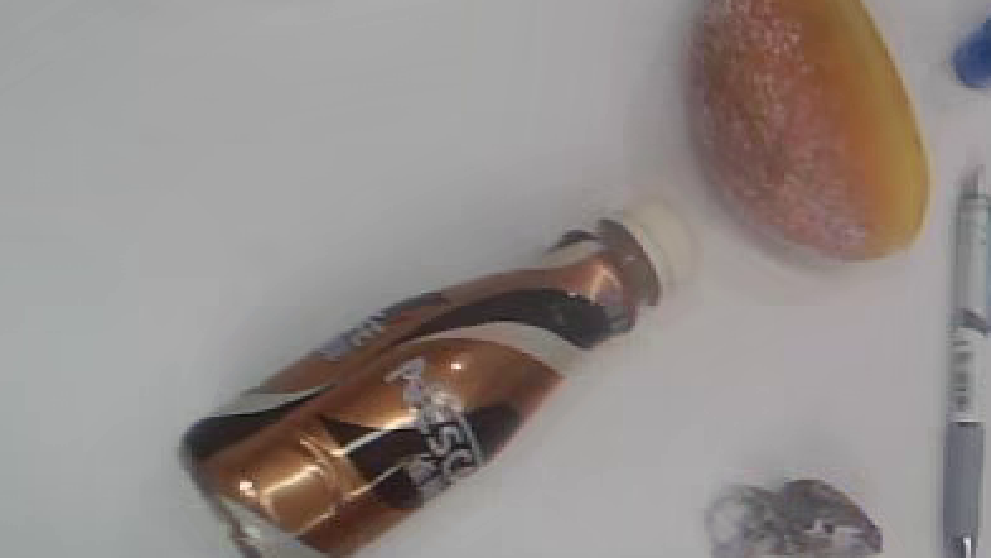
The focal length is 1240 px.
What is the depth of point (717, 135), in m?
0.41
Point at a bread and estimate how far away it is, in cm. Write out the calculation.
Location: (810, 142)
Endpoints: (699, 139), (895, 66)
Apparent size = sqrt((895 - 699)^2 + (139 - 66)^2) = 209 px
Physical size ≈ 6.7 cm
Depth = focal length * physical size / apparent size = 1240 * 6.7 / 209 = 39.8 cm
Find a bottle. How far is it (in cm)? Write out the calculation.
Location: (329, 453)
Endpoints: (224, 521), (678, 219)
Apparent size = sqrt((678 - 224)^2 + (521 - 219)^2) = 545 px
Physical size ≈ 16.4 cm
Depth = focal length * physical size / apparent size = 1240 * 16.4 / 545 = 37.3 cm
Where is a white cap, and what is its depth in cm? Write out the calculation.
Location: (669, 248)
Endpoints: (636, 205), (689, 278)
Apparent size = sqrt((689 - 636)^2 + (278 - 205)^2) = 90 px
Physical size ≈ 2.9 cm
Depth = focal length * physical size / apparent size = 1240 * 2.9 / 90 = 40.0 cm
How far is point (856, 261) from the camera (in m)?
0.44
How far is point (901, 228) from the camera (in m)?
0.40
